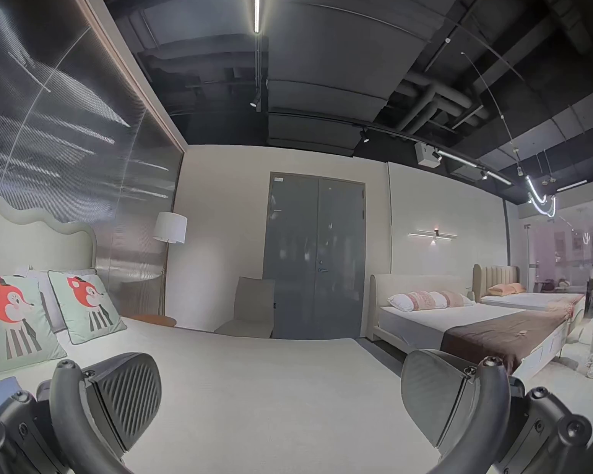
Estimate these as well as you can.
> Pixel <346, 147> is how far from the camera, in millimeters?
about 3044 mm
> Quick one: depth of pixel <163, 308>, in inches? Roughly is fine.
about 96 in
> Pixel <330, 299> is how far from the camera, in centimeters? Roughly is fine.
about 291 cm
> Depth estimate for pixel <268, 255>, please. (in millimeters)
about 2876 mm
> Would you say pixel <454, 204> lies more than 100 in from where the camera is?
yes
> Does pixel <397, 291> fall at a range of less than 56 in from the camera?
no
